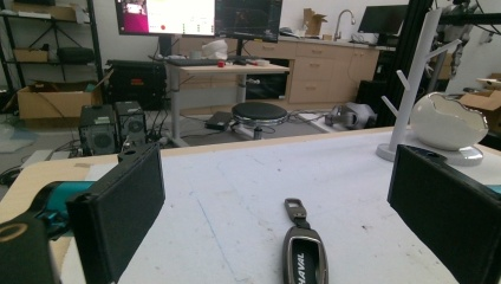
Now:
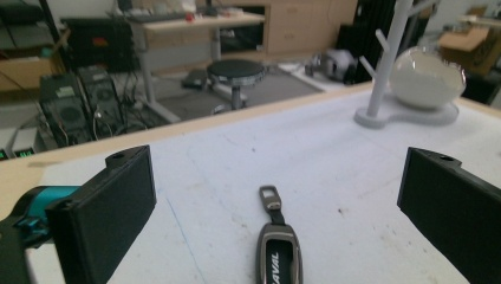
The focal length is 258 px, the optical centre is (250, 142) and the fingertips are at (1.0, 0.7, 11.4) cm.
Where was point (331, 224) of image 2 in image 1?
[355, 237]
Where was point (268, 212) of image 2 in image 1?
[293, 220]
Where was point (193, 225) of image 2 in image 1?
[221, 224]
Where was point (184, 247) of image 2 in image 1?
[213, 241]
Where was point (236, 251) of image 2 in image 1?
[263, 249]
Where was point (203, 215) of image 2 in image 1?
[231, 217]
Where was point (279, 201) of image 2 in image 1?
[304, 211]
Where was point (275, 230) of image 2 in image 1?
[301, 232]
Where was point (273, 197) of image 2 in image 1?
[298, 207]
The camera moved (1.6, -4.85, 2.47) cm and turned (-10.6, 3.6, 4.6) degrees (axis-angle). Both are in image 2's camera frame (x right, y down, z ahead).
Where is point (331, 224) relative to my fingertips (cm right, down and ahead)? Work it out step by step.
Same point in image 1: (355, 237)
Lens distortion: small
With the camera's turn undone = (355, 237) rotated by (10.6, -3.6, -4.6) degrees = (337, 177)
Shift in y = 177 - 224 = -47 px
Pixels from centre = 177 - 142 = 35 px
Depth = (focal length × move down - pixels from centre × move ahead) / shift = (258 × (-4.85) - 35 × 2.47) / (-47) = (-1251.3 - 86.45) / (-47) = -1337.75 / (-47) = 28.5 cm
Right of the camera = (x - centre x) × depth / focal length = (331 - 250) × 28.5 / 258 = 8.9 cm
Down from the camera = (y - centre y) × depth / focal length = (224 - 142) × 28.5 / 258 = 9.1 cm
From the fingertips = (right, down, depth) - fingertips = (8.9, 9.1, 28.5) - (1.0, 0.7, 11.4) = (7.9, 8.4, 17.1) cm
Between the fingers? no
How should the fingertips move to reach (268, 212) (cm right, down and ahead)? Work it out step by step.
Same point in image 1: (293, 220)
Lens distortion: small
With the camera's turn undone = (293, 220) rotated by (10.6, -3.6, -4.6) degrees = (279, 167)
Shift in y = 167 - 212 = -45 px
Pixels from centre = 167 - 142 = 25 px
Depth = (focal length × move down - pixels from centre × move ahead) / shift = (258 × (-4.85) - 25 × 2.47) / (-45) = (-1251.3 - 61.75) / (-45) = -1313.05 / (-45) = 29.2 cm
Right of the camera = (x - centre x) × depth / focal length = (268 - 250) × 29.2 / 258 = 2.0 cm
Down from the camera = (y - centre y) × depth / focal length = (212 - 142) × 29.2 / 258 = 7.9 cm
From the fingertips = (right, down, depth) - fingertips = (2.0, 7.9, 29.2) - (1.0, 0.7, 11.4) = (1.0, 7.2, 17.8) cm
Between the fingers? no
